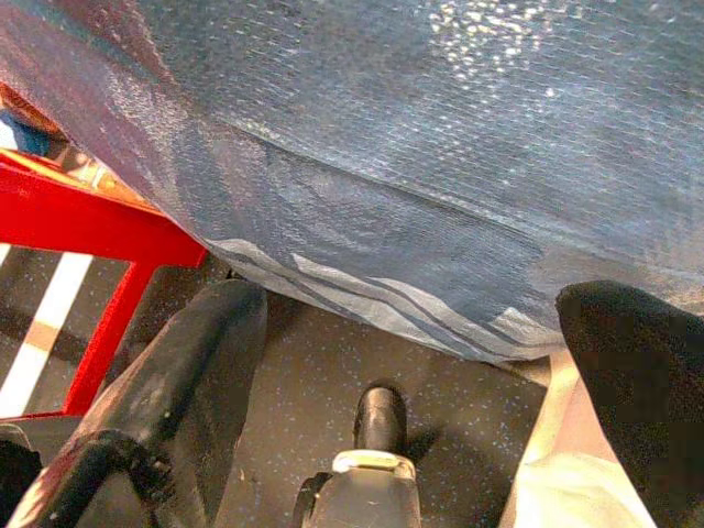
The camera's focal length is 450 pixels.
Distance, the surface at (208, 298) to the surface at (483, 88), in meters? 0.087
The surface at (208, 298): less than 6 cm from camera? no
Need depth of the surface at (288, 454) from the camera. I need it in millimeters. 640
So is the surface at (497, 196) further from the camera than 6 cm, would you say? yes
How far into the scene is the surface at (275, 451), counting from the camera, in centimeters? 64.3
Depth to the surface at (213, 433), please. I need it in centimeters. 6.9
